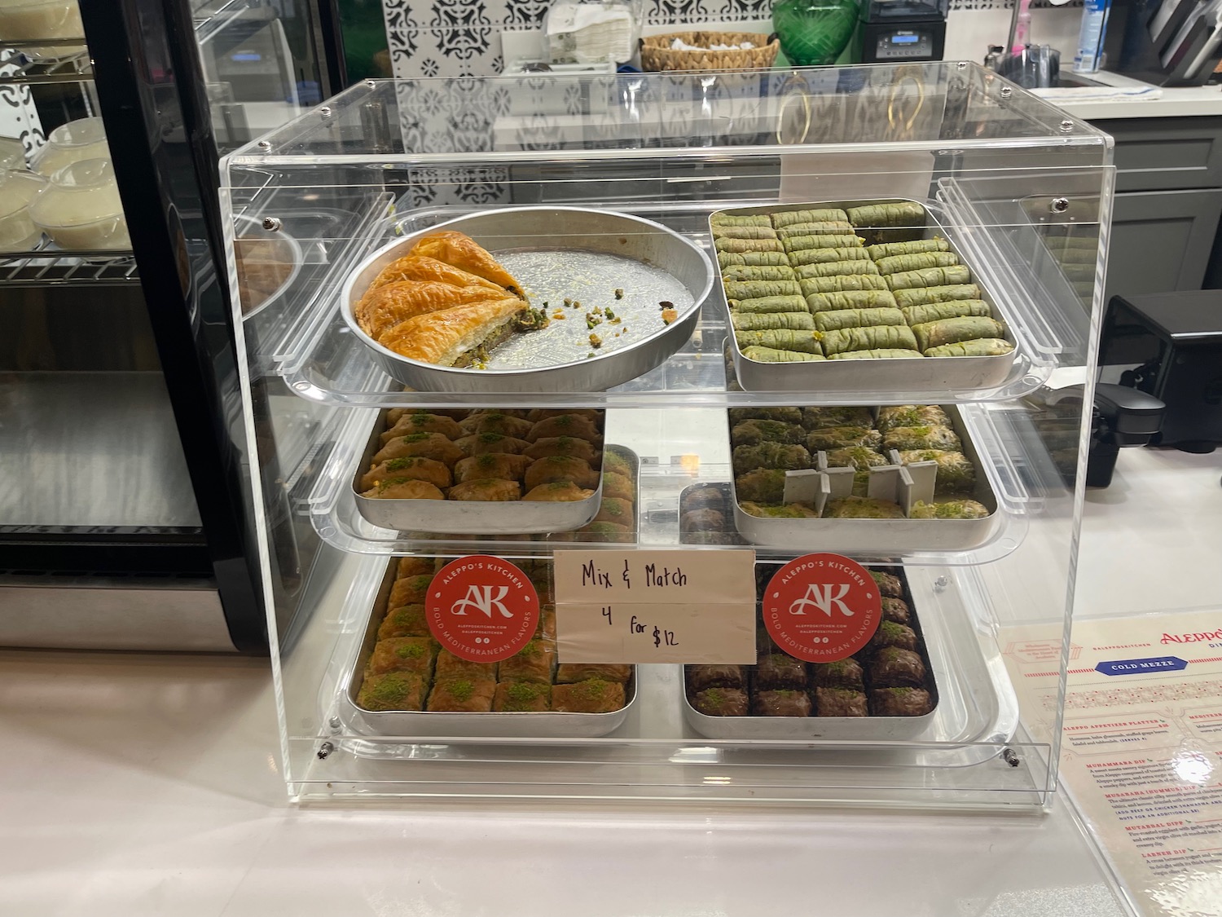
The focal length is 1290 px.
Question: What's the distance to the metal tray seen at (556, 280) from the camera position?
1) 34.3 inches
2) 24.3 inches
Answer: 1)

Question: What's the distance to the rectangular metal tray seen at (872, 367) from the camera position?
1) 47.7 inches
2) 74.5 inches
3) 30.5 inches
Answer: 3)

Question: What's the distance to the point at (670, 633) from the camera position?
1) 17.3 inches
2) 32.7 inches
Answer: 2)

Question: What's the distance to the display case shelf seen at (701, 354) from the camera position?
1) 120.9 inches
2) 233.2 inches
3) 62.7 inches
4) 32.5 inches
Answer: 4)

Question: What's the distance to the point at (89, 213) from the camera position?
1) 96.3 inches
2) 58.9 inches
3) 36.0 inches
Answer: 3)

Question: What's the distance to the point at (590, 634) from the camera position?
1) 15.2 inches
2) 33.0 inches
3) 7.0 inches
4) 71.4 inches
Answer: 2)

